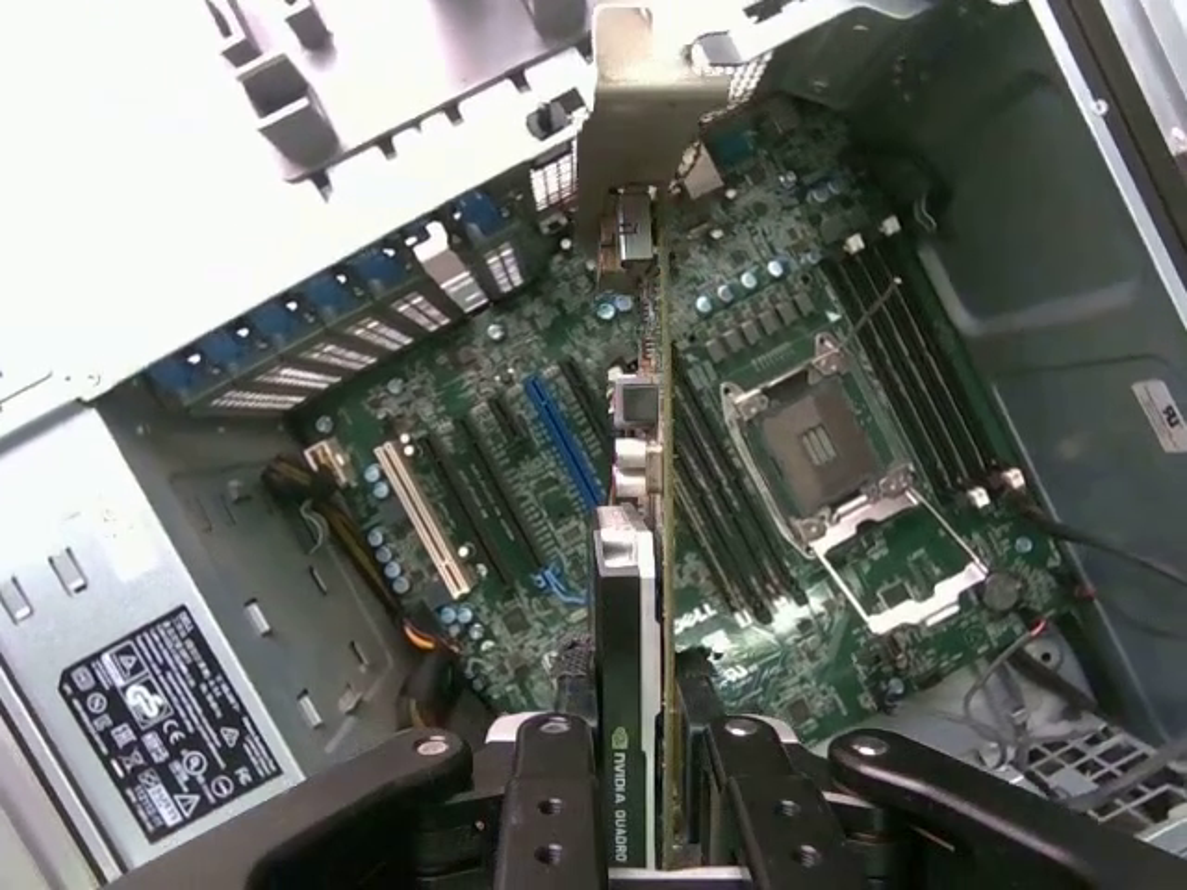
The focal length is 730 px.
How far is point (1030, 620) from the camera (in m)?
0.38
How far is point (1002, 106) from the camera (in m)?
0.28
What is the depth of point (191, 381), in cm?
26.4
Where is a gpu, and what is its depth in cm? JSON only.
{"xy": [627, 612], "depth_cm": 13.4}
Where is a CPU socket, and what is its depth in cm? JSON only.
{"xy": [824, 453], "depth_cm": 38.2}
